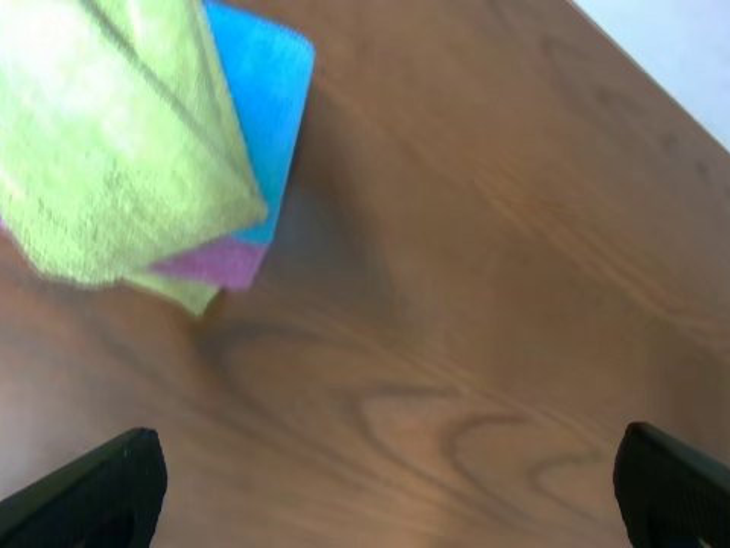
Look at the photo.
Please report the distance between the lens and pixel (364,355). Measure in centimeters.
37.9cm.
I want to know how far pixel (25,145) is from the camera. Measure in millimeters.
203mm.
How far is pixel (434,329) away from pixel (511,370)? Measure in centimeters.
9.2cm.
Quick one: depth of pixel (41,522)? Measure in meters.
0.065m.
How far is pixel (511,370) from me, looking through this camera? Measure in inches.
17.6in.
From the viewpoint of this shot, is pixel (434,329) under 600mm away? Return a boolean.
True
